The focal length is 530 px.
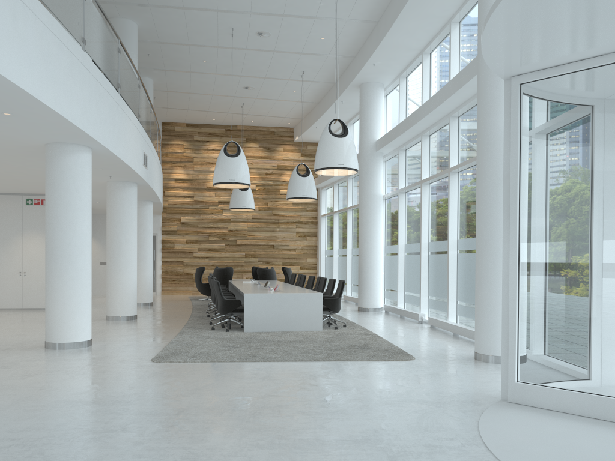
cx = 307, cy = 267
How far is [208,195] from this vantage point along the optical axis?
20890 millimetres

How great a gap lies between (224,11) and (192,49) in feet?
7.74

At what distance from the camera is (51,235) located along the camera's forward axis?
26.2 feet

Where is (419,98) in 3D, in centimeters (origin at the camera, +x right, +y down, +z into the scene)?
(267, -404, 1269)

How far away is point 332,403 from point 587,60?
12.5 ft

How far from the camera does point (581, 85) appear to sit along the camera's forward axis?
15.4 ft

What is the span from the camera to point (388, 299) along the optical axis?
14928 millimetres

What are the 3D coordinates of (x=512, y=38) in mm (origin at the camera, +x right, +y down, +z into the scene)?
(1626, -1814, 4223)

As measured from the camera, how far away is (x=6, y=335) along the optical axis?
947 cm

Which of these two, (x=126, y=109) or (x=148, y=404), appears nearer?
(x=148, y=404)

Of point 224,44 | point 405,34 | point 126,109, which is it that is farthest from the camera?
point 224,44

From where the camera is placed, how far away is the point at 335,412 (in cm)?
477

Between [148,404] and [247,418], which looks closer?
[247,418]

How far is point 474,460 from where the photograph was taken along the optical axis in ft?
11.9

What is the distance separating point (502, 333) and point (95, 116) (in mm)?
6271

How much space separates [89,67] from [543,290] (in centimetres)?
655

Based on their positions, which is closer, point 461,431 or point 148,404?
point 461,431

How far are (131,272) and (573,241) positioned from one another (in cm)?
959

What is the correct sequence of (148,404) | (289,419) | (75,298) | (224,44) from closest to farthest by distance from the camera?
1. (289,419)
2. (148,404)
3. (75,298)
4. (224,44)

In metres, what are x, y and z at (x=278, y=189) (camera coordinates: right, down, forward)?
(-1.17, -3.10, 21.35)

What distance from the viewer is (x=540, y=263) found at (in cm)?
495

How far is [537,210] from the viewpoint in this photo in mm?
4961

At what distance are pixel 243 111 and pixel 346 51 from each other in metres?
6.45
